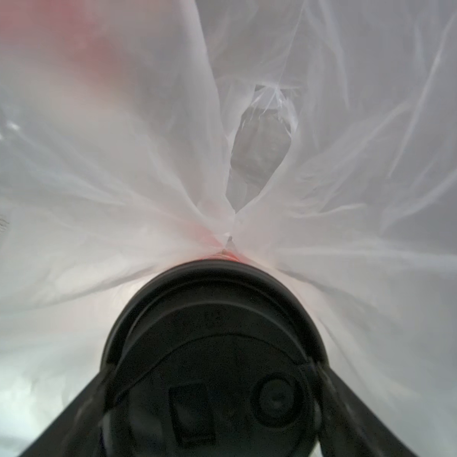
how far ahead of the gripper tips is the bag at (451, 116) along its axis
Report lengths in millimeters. 210 mm.
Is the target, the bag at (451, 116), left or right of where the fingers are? Right.
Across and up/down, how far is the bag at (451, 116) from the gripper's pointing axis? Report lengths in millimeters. 226 mm right and 69 mm up.
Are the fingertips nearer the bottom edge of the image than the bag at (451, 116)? Yes.
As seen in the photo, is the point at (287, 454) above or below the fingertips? Below.
